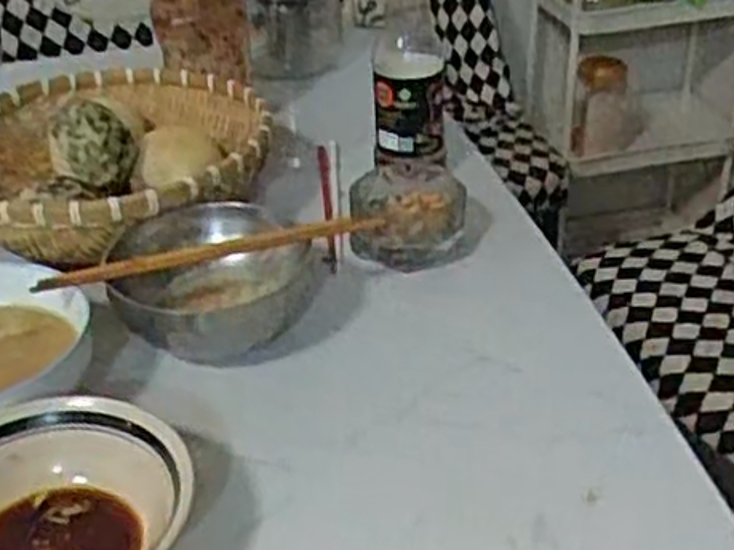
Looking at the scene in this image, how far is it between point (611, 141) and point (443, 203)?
4.439ft

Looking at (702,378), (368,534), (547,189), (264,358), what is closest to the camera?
(368,534)

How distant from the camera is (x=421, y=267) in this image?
87.7cm

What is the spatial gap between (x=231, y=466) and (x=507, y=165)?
113.1cm

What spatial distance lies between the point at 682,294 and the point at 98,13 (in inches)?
37.14

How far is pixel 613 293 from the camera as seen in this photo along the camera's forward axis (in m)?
1.33

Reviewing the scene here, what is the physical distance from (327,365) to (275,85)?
20.02 inches

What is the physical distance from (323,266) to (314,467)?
0.25 meters

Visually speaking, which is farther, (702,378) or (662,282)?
(662,282)

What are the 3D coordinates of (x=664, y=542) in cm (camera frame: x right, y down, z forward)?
(17.3, 15.6, 61.2)

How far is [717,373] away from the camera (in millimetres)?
1189

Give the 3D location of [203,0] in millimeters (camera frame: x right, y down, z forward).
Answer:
(-165, -278, 1049)

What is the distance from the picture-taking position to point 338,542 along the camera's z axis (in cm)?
60.9

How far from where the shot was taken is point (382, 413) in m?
0.71

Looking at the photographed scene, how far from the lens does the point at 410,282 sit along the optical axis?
0.86 m

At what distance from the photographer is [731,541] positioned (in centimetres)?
60.8

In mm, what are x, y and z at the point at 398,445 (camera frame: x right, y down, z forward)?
(21, 112, 685)

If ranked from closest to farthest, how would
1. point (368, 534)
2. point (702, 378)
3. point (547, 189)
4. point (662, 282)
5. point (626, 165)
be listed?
point (368, 534) < point (702, 378) < point (662, 282) < point (547, 189) < point (626, 165)

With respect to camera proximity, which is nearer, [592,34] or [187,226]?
[187,226]

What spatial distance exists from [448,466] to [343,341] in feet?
0.51

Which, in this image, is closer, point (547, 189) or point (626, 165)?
point (547, 189)

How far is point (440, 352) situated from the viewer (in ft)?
2.52

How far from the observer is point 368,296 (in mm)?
843
